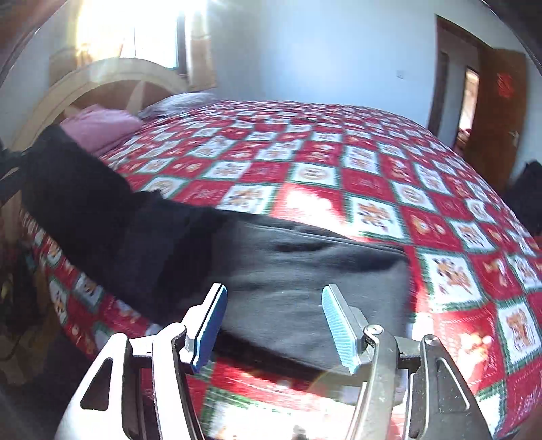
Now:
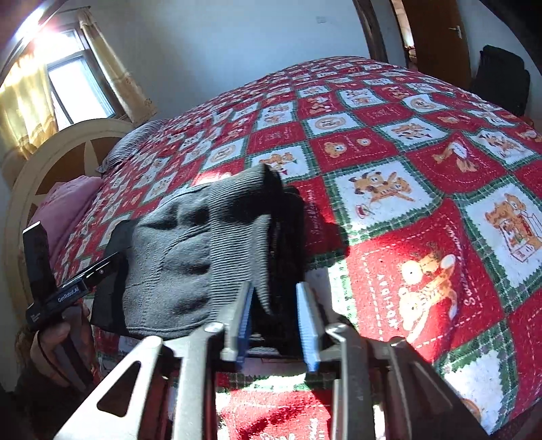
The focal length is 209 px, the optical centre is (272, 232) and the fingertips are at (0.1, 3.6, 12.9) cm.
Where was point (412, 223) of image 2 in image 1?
[470, 309]
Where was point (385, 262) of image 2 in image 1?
[453, 330]
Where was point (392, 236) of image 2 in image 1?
[458, 314]
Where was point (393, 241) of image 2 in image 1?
[458, 318]
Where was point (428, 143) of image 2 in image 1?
[482, 251]
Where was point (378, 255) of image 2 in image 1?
[449, 325]
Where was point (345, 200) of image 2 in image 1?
[431, 276]
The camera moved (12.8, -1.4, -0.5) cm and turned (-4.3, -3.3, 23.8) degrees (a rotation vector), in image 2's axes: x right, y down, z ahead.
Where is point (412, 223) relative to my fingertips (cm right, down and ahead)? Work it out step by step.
Same point in image 1: (470, 309)
Lens distortion: too large to triangulate
Depth ≈ 12.7 cm
Right of the camera ≈ 10.2 cm
Down from the camera ≈ -0.7 cm
Offset = (right, down, depth) - fingertips = (10.2, -0.7, 12.7) - (0.1, 3.6, 12.9) = (10.1, -4.3, -0.2) cm
Would the fingertips close on that exact spot? no
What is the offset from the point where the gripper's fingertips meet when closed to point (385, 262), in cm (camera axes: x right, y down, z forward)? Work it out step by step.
Same point in image 1: (453, 330)
Lens distortion: too large to triangulate
Depth ≈ 12.3 cm
Right of the camera ≈ 7.4 cm
Down from the camera ≈ 2.0 cm
Offset = (right, down, depth) - fingertips = (7.4, 2.0, 12.3) - (0.1, 3.6, 12.9) = (7.3, -1.6, -0.6) cm
Would the fingertips close on that exact spot? no
